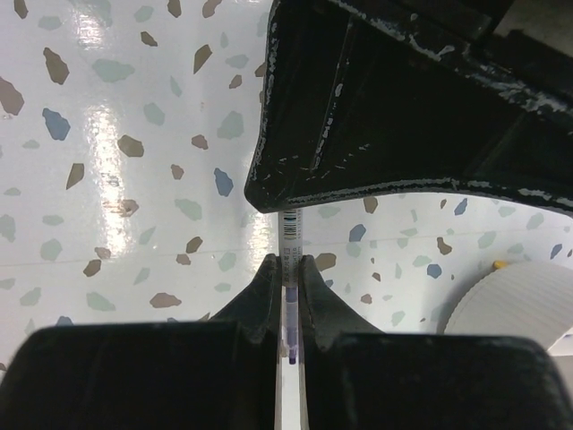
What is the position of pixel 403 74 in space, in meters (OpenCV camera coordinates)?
(0.026, -0.034, 0.081)

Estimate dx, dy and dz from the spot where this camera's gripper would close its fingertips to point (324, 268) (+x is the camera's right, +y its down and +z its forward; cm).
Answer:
(2.5, 1.9, 12.3)

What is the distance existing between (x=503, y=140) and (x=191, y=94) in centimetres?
19.3

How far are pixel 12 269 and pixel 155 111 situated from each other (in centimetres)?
13.5

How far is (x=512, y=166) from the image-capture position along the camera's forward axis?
0.230 feet

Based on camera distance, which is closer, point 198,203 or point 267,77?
point 267,77

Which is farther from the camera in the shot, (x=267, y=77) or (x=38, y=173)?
(x=38, y=173)

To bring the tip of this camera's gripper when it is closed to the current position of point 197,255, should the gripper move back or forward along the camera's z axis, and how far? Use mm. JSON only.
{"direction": "forward", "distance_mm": 98}

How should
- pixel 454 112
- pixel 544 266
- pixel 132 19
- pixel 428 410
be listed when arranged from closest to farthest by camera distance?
pixel 428 410 → pixel 454 112 → pixel 132 19 → pixel 544 266

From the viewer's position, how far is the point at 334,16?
0.286ft

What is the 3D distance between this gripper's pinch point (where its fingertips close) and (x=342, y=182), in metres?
0.057

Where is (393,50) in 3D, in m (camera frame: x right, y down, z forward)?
(0.023, -0.040, 0.081)

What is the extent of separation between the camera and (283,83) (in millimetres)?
103

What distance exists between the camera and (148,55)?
208 millimetres

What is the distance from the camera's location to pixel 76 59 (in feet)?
0.657

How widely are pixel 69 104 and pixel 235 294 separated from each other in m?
0.162

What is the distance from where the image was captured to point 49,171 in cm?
21.2

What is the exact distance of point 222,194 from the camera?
0.240 meters

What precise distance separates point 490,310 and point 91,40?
0.320 m

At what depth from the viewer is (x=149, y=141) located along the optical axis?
0.221 m

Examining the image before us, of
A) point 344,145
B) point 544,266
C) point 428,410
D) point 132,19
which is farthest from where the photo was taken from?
point 544,266

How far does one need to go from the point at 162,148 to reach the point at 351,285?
0.173m

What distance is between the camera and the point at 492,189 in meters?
0.073

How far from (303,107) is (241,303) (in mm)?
58

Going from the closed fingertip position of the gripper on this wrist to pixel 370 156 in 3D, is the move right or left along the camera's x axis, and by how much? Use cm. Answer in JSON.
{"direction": "right", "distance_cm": 2.2}

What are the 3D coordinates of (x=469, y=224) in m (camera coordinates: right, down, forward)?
(0.147, 0.003, 0.293)

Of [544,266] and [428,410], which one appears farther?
[544,266]
